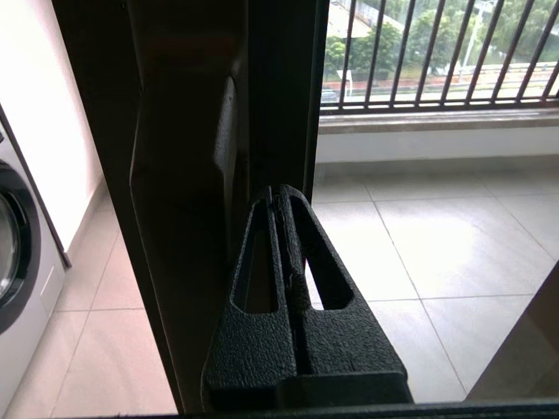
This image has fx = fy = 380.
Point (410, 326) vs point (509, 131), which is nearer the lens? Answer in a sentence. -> Checking point (410, 326) against point (509, 131), the one with less depth is point (410, 326).
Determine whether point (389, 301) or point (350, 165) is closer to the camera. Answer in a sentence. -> Between point (389, 301) and point (350, 165), the lens is nearest to point (389, 301).
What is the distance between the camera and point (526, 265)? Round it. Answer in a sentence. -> The depth of point (526, 265) is 1.5 m.
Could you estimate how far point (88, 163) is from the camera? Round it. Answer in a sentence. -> The camera's distance to point (88, 163) comes out to 1.6 m.
